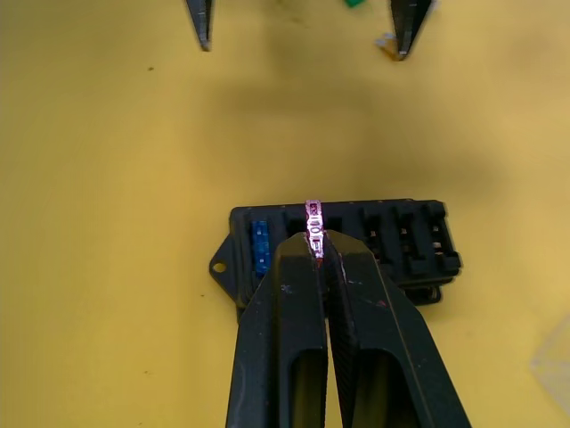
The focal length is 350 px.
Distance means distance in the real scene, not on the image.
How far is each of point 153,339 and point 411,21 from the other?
0.498ft

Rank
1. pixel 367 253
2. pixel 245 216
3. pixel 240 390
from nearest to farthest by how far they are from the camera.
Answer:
pixel 240 390
pixel 367 253
pixel 245 216

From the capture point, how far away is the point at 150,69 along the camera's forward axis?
0.571ft

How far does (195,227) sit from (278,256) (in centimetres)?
8.2

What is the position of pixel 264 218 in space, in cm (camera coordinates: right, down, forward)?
(-0.8, 0.2, 13.4)

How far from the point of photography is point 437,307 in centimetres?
16.3

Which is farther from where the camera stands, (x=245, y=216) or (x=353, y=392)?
(x=245, y=216)

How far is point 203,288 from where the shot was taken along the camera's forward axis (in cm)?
14.2

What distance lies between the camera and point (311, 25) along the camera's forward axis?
0.21 metres

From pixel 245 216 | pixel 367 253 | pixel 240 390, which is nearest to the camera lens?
pixel 240 390

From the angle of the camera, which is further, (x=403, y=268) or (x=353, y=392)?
(x=403, y=268)

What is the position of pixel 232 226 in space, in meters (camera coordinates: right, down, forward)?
(-0.021, 0.005, 0.140)

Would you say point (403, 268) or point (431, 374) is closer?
point (431, 374)

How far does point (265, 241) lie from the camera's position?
12.9 centimetres

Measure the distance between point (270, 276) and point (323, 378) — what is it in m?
0.02

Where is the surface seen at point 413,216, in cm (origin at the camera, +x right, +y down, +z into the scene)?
(5.5, 0.1, 14.8)

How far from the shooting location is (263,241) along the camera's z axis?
129 mm

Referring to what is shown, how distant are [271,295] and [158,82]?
14.3cm

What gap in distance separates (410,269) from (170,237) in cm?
9.9

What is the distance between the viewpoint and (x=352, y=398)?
63mm

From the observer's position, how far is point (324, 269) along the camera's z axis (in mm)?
84

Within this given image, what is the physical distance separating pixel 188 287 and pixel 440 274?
103mm

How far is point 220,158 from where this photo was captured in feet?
0.54
